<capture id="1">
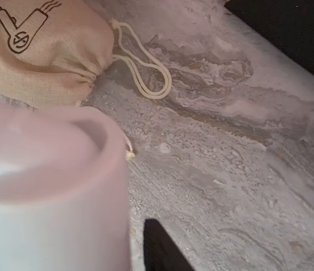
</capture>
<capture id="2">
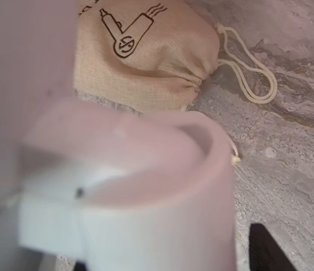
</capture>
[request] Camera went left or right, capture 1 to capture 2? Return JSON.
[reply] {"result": "left"}
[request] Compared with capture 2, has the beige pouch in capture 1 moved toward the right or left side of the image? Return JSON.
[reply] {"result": "left"}
